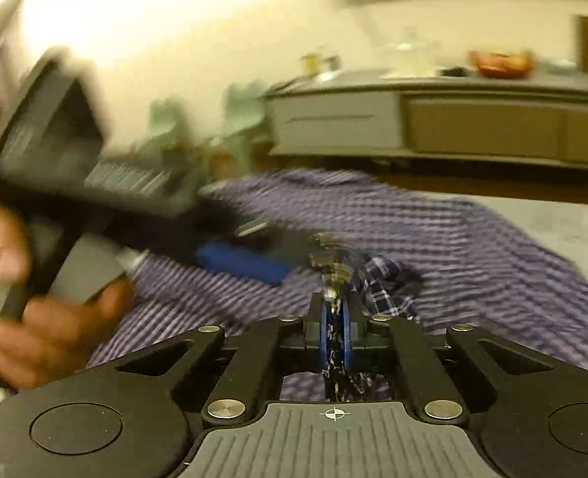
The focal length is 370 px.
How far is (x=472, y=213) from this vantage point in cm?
35.7

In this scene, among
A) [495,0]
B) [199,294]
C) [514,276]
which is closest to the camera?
[514,276]

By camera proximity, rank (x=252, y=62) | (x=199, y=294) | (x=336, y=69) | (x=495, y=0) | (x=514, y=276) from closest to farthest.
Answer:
(x=514, y=276) < (x=199, y=294) < (x=495, y=0) < (x=336, y=69) < (x=252, y=62)

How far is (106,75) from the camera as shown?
2.394 meters

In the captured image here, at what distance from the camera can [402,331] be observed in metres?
0.092

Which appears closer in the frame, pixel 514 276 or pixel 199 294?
pixel 514 276

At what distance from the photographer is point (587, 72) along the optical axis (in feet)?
3.103

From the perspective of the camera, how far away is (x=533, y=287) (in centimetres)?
26.5

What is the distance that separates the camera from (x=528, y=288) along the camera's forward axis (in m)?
0.265

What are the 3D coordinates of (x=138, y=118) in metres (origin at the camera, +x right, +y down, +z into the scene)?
(-1.185, -0.883, 2.469)

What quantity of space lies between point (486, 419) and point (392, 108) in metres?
1.329

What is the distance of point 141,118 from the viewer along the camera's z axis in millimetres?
2457

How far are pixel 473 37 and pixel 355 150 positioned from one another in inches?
27.46

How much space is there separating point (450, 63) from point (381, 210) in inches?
49.40

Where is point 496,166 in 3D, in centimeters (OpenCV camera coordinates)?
(74.2, -26.8, 118.5)

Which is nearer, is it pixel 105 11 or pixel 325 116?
pixel 325 116

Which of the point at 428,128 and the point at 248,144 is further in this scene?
the point at 248,144

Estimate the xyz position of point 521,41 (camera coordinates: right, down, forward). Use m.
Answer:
(0.873, -0.785, 1.081)

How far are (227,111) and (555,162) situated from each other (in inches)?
64.26

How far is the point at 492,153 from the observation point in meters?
1.098

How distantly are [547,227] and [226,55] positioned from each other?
6.303 feet

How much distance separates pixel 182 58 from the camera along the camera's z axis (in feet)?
6.498

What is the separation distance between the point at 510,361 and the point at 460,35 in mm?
1548
